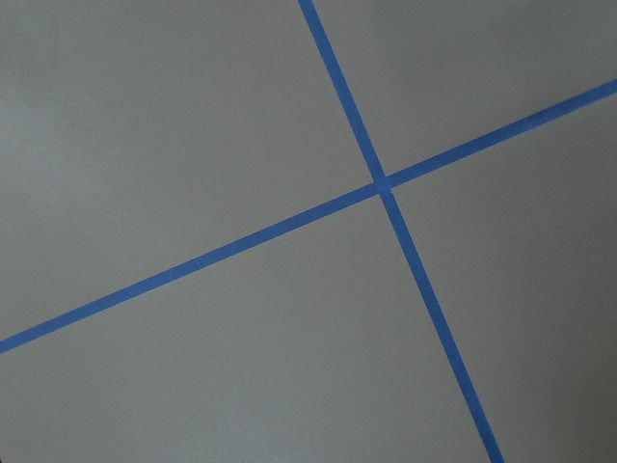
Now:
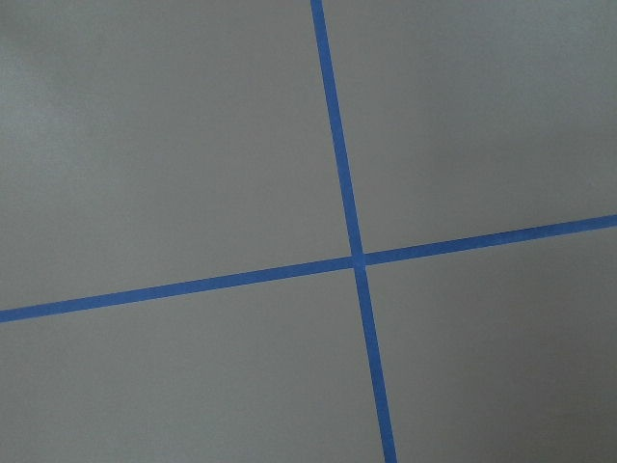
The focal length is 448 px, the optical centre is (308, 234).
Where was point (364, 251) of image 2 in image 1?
[386, 173]
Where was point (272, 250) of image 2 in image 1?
[290, 197]
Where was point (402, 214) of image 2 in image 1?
[417, 124]
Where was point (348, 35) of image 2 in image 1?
out of view
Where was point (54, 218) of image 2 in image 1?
[64, 220]
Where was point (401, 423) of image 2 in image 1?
[465, 338]
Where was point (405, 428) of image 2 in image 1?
[470, 342]
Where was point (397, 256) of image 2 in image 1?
[422, 169]
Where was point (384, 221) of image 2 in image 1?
[399, 137]
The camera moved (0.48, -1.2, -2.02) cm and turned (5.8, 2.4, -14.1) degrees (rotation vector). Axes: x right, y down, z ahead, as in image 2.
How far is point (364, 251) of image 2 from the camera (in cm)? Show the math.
Match in image 1: (386, 173)
Lens distortion: small
Corrected for the turn = (386, 173) rotated by (-5.8, -2.4, 14.1) degrees = (373, 237)
Shift in y = 237 - 251 = -14 px
Pixels from centre = 237 - 234 = 3 px
Depth = (focal length * move down - pixels from centre * move ahead) / shift = (448 * (-1.2) - 3 * (-2.02)) / (-14) = (-537.6 - (-6.06)) / (-14) = -531.54 / (-14) = 38.0 cm
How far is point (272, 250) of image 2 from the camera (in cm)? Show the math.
Match in image 1: (290, 197)
Lens distortion: small
Corrected for the turn = (290, 197) rotated by (-5.8, -2.4, 14.1) degrees = (275, 236)
Shift in y = 236 - 250 = -14 px
Pixels from centre = 236 - 234 = 2 px
Depth = (focal length * move down - pixels from centre * move ahead) / shift = (448 * (-1.2) - 2 * (-2.02)) / (-14) = (-537.6 - (-4.04)) / (-14) = -533.56 / (-14) = 38.1 cm
